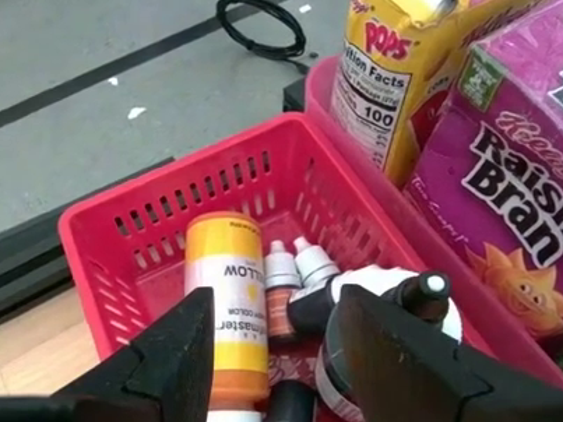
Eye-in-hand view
the purple box at column 541, row 189 is the destination; in depth from the camera, the red basket at column 274, row 173 goes closer
Which way the purple box at column 541, row 189 moves to reach the red basket at column 274, row 173, left or right in the image: left.
For the yellow-labelled bottle to get to the purple box at column 541, row 189, it must be dragged across the image to the right.
The vertical direction in the picture that takes the yellow-labelled bottle to the red basket at column 274, row 173 is up.
Against the yellow-labelled bottle, in depth from the camera, the purple box at column 541, row 189 is closer.
